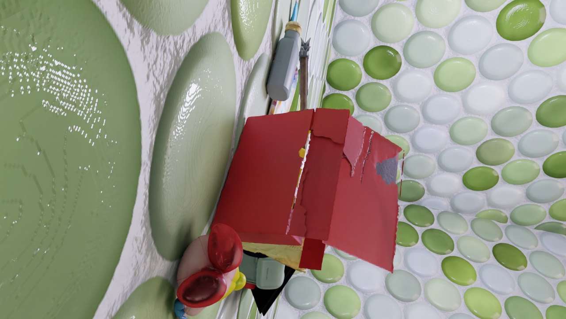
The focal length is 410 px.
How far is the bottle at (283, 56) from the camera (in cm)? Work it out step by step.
Edges: (295, 21), (275, 100)
Physical size ≈ 16.7 cm
Size in the image = √((295 - 275)² + (100 - 21)²) = 81 px
Depth = focal length · physical size / size in the image = 410 · 16.7 / 81 = 84.5 cm
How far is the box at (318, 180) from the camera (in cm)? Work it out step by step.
Edges: (212, 219), (398, 219)
Physical size ≈ 27.5 cm
Size in the image = 398 - 212 = 186 px
Depth = focal length · physical size / size in the image = 410 · 27.5 / 186 = 60.6 cm
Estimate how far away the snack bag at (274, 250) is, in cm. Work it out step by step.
Edges: (303, 148), (303, 272)
Physical size ≈ 22.9 cm
Size in the image = 272 - 148 = 124 px
Depth = focal length · physical size / size in the image = 410 · 22.9 / 124 = 75.7 cm
